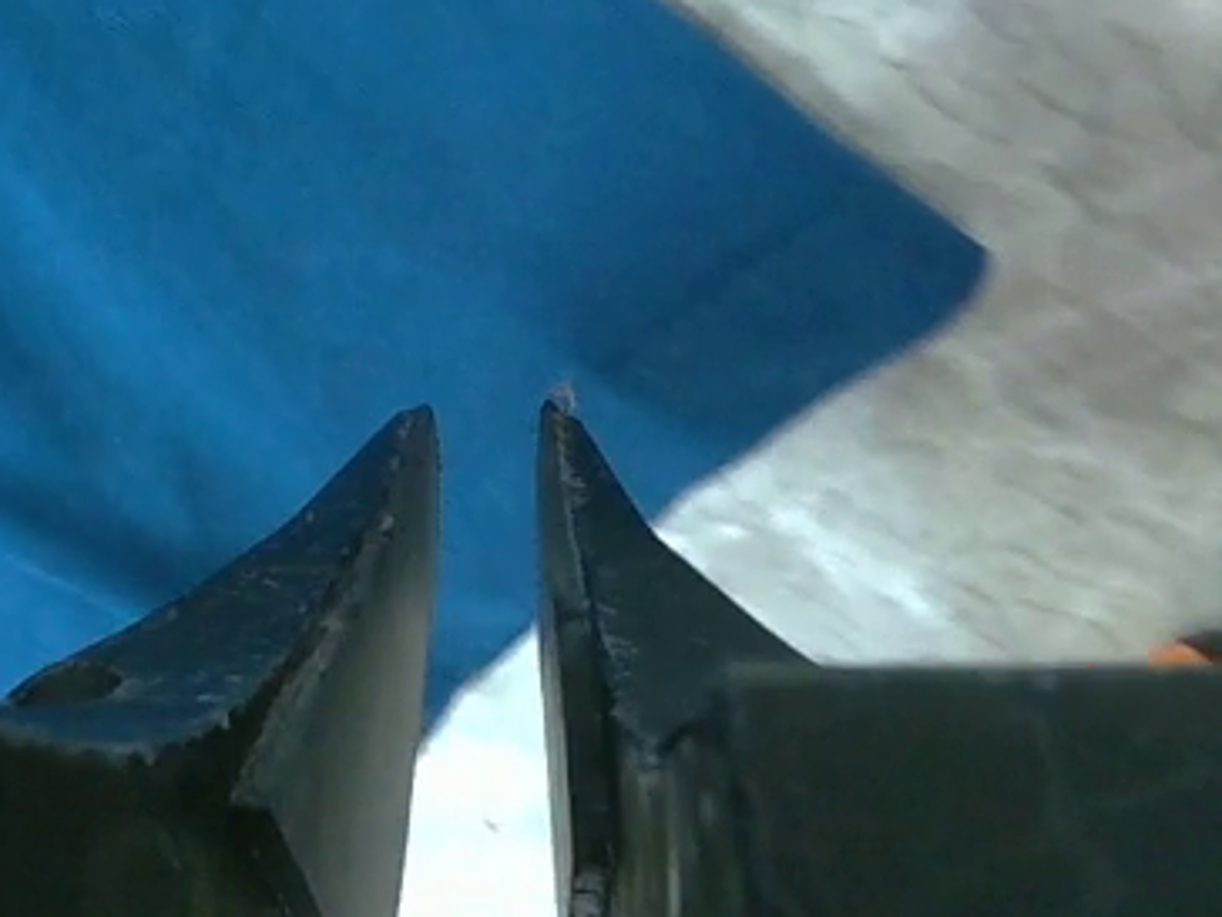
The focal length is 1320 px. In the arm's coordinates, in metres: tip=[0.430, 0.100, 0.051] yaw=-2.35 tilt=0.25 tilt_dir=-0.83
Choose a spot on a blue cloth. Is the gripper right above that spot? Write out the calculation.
Blue cloth: at (1, 102)
Going straight down, the gripper lands at: (490, 269)
Gap right in the picture ~ -0.059 m
Gap up in the picture ~ 0.027 m
Picture right, in the arm's axes = (cos(yaw), sin(yaw)) = (cos(-2.35), sin(-2.35)) = (-0.703, -0.711)
Picture up, in the arm's axes = (-sin(yaw), cos(yaw)) = (0.711, -0.703)
Move = gap right * picture right + gap up * picture up = -0.059 * (-0.703, -0.711) + 0.027 * (0.711, -0.703) = (0.061, 0.023) m
New position = tip + move = (0.430, 0.100) + (0.061, 0.023) = (0.491, 0.123) m
Length of the move = sqrt(0.061**2 + 0.023**2) = 0.065 m
Lined up (within 0.02 m)? 0.065 >= 0.02, so no
